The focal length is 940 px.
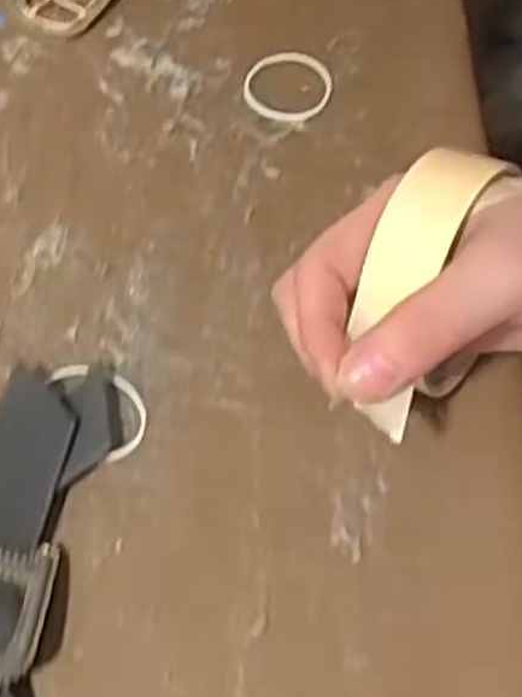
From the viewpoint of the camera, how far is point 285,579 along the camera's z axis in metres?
0.34

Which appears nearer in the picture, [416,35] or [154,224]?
[154,224]

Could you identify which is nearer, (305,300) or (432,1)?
(305,300)

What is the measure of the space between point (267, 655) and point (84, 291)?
15.3cm

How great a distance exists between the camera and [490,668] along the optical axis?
1.105ft

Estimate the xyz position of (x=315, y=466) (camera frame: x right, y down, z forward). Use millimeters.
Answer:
(19, 42, 359)

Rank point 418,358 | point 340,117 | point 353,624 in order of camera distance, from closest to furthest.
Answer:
point 418,358, point 353,624, point 340,117

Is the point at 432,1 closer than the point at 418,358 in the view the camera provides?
No

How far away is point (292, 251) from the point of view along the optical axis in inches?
15.78

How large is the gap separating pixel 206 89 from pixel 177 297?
11.1 cm

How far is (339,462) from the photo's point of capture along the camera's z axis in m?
0.36

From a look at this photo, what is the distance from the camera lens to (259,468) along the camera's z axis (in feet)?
1.17

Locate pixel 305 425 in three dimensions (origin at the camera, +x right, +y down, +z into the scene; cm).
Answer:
(1.6, 2.8, 36.5)

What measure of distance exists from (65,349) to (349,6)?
221mm

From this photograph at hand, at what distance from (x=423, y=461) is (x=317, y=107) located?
168 mm

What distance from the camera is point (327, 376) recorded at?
11.74 inches

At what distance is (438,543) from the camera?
0.35m

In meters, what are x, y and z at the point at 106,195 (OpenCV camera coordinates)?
(-0.068, -0.067, 0.409)

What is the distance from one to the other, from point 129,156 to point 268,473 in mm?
157

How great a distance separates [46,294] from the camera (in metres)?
0.38

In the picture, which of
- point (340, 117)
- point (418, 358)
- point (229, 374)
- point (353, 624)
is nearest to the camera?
point (418, 358)

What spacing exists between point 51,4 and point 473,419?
0.29 meters

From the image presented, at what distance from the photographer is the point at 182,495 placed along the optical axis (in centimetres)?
35.3
